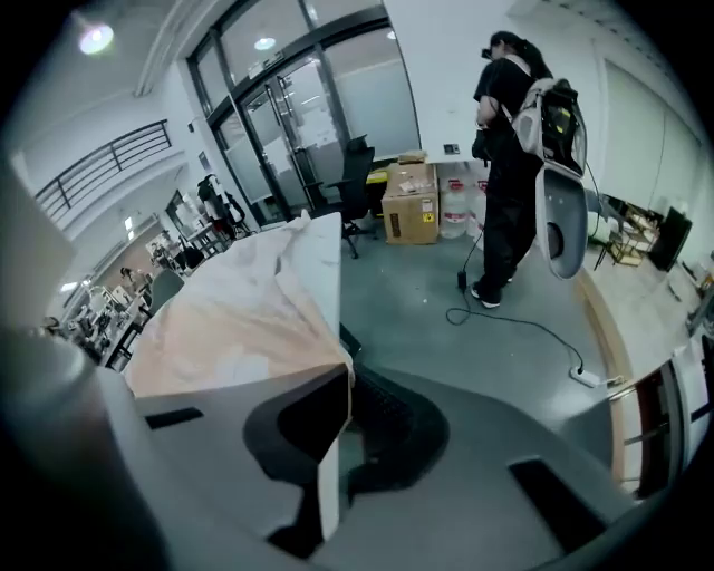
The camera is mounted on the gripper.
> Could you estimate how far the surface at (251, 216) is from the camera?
327 cm.
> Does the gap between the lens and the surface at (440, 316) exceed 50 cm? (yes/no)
Yes.
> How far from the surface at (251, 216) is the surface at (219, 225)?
75 cm.
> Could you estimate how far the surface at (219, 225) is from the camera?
298 cm.
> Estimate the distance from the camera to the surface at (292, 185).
264 cm.
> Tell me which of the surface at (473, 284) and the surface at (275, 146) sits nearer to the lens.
The surface at (473, 284).
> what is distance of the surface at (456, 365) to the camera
78 cm.
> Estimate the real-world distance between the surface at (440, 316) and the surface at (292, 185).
300 cm.
